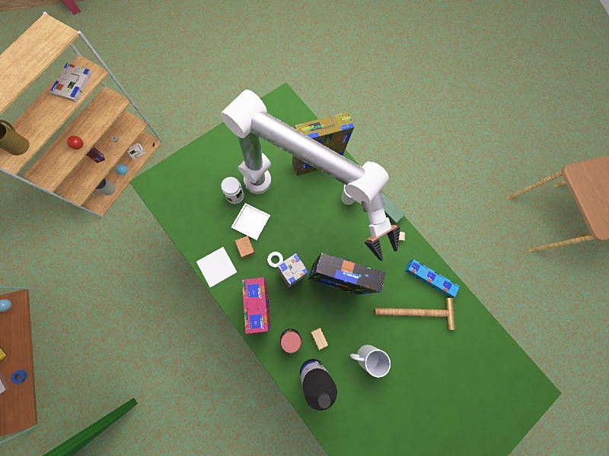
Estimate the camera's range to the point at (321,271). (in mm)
840 mm.
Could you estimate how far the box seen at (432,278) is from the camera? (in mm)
1100 mm.
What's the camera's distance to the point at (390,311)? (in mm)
1076 mm.
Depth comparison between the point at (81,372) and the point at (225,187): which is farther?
The point at (81,372).
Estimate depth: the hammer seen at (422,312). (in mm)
1082 mm.
